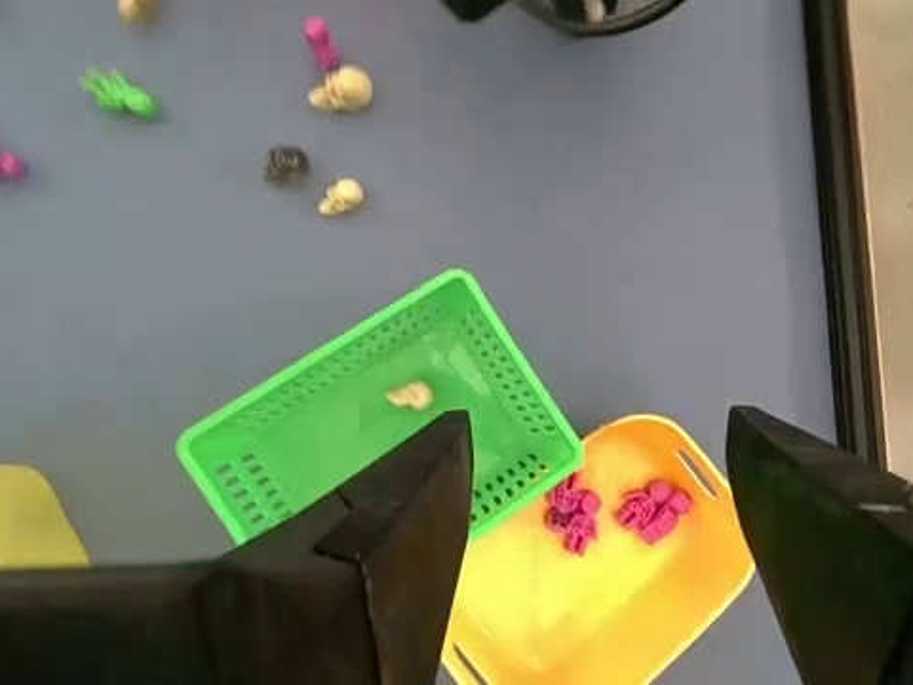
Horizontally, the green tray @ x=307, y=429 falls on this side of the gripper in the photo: left
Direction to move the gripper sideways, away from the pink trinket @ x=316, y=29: right.
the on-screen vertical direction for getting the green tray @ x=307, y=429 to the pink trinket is up
